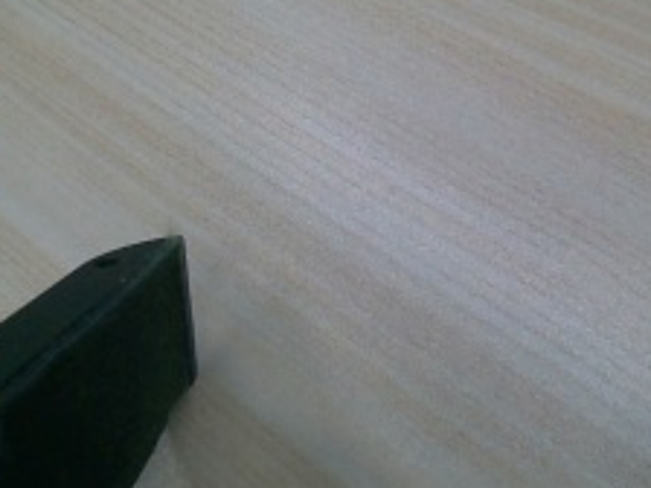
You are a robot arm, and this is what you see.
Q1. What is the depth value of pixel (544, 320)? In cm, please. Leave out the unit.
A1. 10.0

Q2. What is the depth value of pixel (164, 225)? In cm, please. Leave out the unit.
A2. 11.8

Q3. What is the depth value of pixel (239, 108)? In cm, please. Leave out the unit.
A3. 12.6

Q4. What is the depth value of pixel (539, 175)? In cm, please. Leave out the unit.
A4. 11.1

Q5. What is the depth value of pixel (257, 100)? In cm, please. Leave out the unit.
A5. 12.6

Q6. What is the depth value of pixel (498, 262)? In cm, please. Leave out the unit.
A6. 10.6

